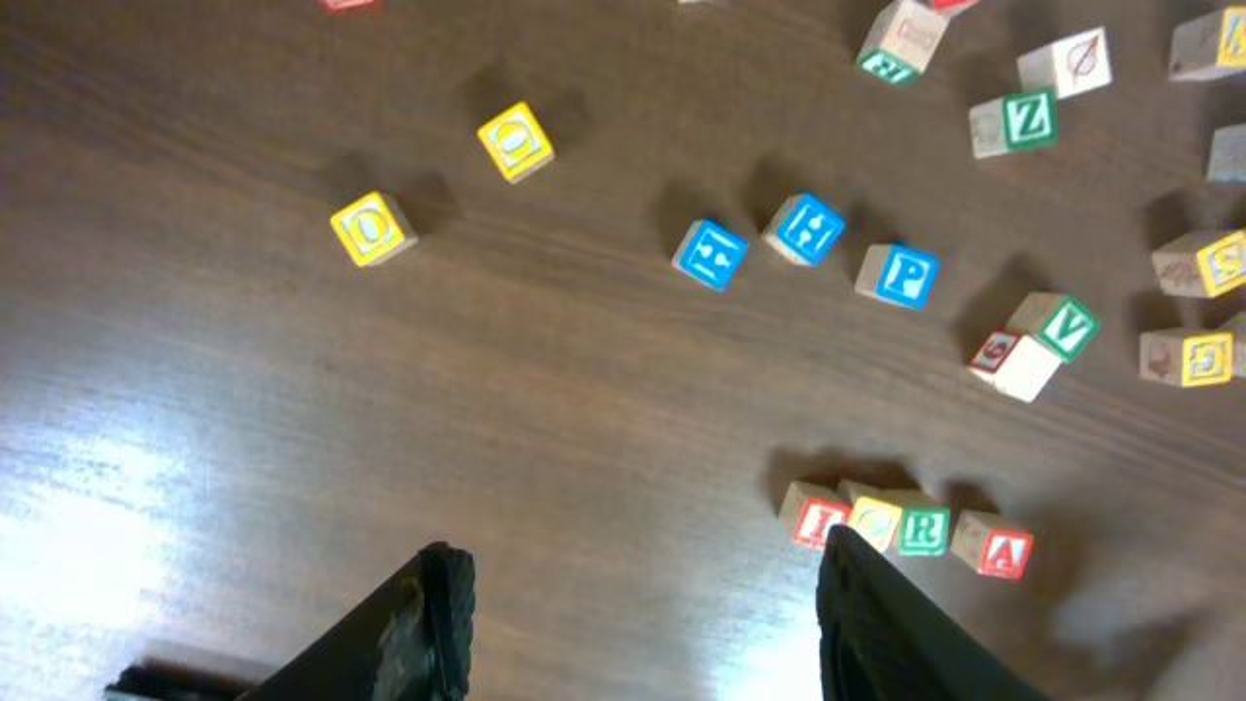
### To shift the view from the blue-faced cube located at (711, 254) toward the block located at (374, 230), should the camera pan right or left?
left

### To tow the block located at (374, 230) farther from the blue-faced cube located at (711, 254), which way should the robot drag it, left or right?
left

